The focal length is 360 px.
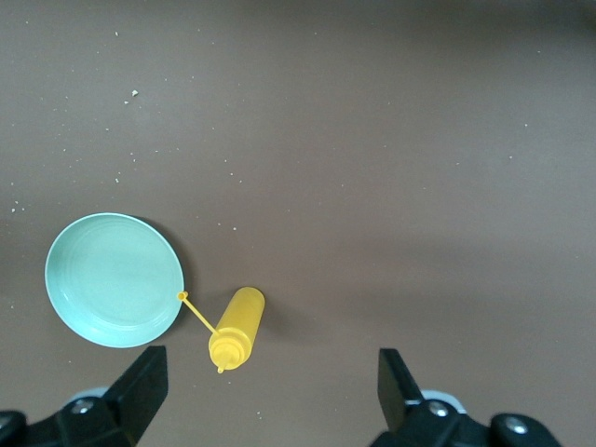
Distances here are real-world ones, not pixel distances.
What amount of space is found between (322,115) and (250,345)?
306 millimetres

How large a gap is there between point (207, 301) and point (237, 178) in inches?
7.37

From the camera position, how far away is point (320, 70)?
0.475 m

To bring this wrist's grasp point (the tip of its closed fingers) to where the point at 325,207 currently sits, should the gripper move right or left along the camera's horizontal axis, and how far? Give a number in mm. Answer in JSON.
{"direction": "right", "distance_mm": 46}

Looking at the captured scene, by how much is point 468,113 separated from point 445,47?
9.1 centimetres

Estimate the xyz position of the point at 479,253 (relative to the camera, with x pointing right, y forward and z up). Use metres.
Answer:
(0.254, 0.509, -0.041)

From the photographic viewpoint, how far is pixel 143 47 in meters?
0.475

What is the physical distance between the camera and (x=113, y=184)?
1.663ft

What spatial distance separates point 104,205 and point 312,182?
0.298 meters

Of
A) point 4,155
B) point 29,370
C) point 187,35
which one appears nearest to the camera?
point 187,35

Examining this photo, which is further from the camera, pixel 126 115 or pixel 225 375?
pixel 225 375

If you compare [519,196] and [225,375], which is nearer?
[519,196]

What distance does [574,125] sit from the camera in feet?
1.569

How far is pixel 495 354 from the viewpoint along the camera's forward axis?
53.4 centimetres

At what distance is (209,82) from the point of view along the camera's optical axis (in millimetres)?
481

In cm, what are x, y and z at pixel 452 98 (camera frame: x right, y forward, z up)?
(20.2, 47.6, 16.9)

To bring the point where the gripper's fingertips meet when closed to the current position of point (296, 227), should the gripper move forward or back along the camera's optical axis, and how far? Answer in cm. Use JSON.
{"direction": "forward", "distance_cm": 34.6}

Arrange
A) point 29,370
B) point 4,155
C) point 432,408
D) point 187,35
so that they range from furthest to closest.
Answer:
point 29,370, point 4,155, point 187,35, point 432,408

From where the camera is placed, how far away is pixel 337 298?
20.66 inches

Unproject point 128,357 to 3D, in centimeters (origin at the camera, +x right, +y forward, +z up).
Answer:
(-26.5, 55.1, -20.3)

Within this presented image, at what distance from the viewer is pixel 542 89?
472mm

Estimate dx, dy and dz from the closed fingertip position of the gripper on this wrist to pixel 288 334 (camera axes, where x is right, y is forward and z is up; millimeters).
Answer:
(-7, 373, -104)

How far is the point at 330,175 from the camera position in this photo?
497mm

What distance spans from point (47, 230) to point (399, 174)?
51.1 centimetres

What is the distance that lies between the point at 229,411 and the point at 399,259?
1.162 ft

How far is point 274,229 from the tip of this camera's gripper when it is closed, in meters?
0.353

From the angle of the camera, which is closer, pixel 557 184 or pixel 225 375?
pixel 557 184
